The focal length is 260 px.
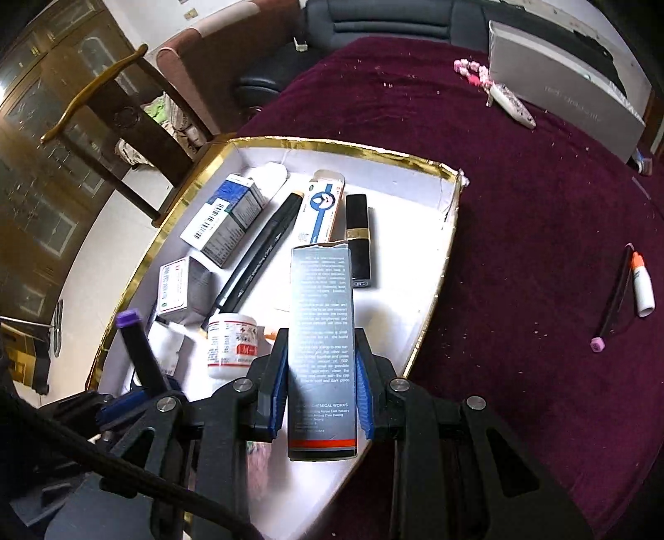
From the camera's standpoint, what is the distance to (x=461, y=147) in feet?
0.70

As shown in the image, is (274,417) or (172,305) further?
(172,305)

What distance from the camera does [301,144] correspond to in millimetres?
211

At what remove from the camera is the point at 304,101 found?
0.30 metres

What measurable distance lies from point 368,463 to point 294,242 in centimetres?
16.5

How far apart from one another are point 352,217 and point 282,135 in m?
0.17

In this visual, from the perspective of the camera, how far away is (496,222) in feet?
0.58

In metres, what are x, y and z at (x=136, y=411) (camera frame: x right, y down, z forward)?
(-0.087, 0.066, 0.085)

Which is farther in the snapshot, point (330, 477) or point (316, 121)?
point (316, 121)

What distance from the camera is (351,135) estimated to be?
254mm

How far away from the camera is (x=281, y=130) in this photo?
0.28 meters

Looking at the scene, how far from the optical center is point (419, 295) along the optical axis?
17.0 cm

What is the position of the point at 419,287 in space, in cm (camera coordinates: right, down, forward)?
(7.1, 1.0, 17.2)

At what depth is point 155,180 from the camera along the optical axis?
1.74m

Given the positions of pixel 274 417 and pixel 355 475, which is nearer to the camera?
pixel 274 417

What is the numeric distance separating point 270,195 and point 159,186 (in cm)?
198.6

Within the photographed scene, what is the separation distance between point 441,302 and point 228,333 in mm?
146
